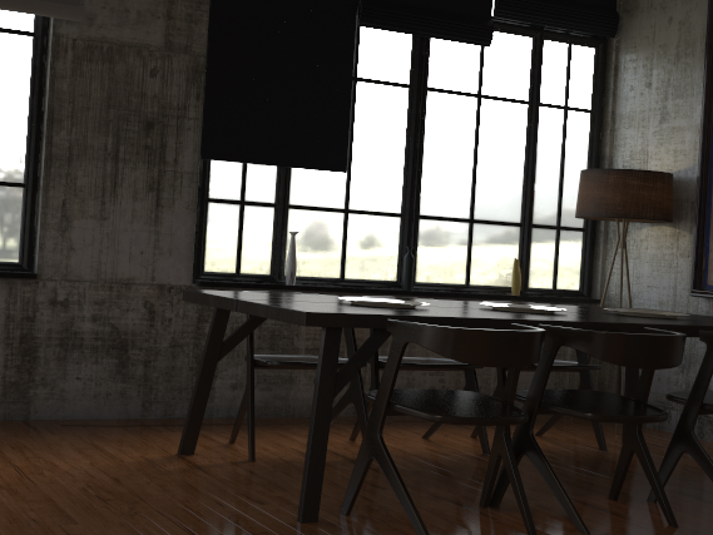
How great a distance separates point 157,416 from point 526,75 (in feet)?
14.0

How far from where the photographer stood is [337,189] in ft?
28.4

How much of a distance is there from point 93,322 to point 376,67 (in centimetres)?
303

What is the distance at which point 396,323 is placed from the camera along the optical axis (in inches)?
208

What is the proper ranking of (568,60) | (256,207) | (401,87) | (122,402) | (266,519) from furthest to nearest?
(568,60) → (401,87) → (256,207) → (122,402) → (266,519)

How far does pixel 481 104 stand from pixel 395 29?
41.6 inches

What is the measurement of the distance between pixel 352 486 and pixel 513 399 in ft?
3.05

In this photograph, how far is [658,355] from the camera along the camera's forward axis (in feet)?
18.5

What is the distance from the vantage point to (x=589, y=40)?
9.79 metres

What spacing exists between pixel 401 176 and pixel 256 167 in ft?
4.22

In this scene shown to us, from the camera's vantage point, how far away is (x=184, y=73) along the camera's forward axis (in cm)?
787

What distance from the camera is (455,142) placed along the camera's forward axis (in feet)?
30.1

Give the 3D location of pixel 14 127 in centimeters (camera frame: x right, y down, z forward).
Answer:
(-233, -95, 737)

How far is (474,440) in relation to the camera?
8052mm

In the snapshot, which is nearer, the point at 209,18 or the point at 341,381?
the point at 341,381

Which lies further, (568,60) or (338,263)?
(568,60)

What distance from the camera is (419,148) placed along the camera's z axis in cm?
897

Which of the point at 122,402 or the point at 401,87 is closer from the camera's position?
the point at 122,402

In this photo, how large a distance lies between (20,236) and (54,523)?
3.02 metres

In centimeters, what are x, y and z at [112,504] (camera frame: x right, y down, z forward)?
(-118, 115, 533)

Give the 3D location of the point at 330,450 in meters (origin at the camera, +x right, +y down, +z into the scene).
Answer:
(-0.17, 1.18, 7.21)

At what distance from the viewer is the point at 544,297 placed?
9532mm

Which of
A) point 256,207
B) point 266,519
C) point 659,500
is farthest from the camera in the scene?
point 256,207
